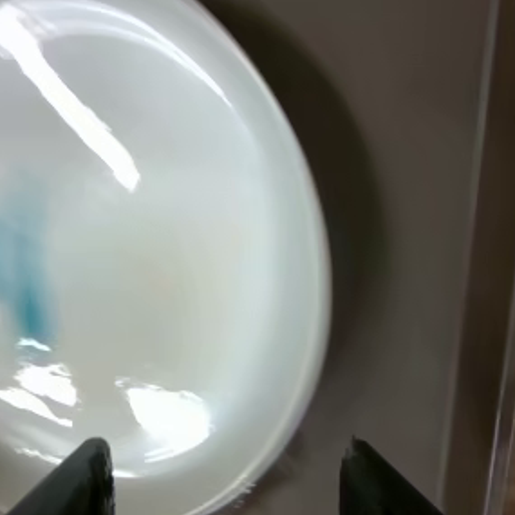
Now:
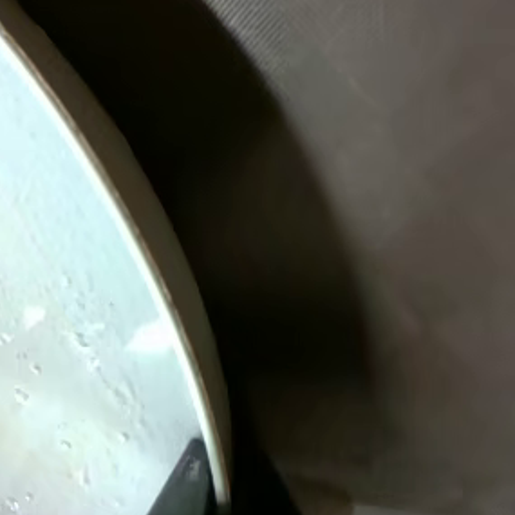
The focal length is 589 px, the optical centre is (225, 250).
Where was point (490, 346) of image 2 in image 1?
[434, 127]
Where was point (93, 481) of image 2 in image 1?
[203, 268]
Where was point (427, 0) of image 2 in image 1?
out of view
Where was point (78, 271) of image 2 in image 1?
[212, 119]
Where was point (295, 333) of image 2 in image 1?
[335, 139]
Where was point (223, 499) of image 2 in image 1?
on the gripper
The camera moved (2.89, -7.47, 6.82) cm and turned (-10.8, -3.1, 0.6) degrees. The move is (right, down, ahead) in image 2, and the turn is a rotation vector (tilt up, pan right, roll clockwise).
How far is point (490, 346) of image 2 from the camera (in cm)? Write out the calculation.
In image 1: (434, 127)
Lens distortion: small
Without the rotation = (434, 127) rotated by (10.8, 3.1, -0.6) degrees = (483, -2)
Parallax in y = -2 - 346 = -348 px
Pixels from centre = -2 - 250 = -252 px
Depth = (focal length * move down - pixels from centre * move ahead) / parallax = (589 * (-7.47) - (-252) * 6.82) / (-348) = (-4399.83 - (-1718.64)) / (-348) = -2681.19 / (-348) = 7.7 cm
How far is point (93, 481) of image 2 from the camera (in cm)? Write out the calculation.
In image 1: (203, 268)
Lens distortion: small
Without the rotation = (203, 268) rotated by (10.8, 3.1, -0.6) degrees = (235, 156)
Parallax in y = 156 - 481 = -325 px
Pixels from centre = 156 - 250 = -94 px
Depth = (focal length * move down - pixels from centre * move ahead) / parallax = (589 * (-7.47) - (-94) * 6.82) / (-325) = (-4399.83 - (-641.08)) / (-325) = -3758.75 / (-325) = 11.6 cm
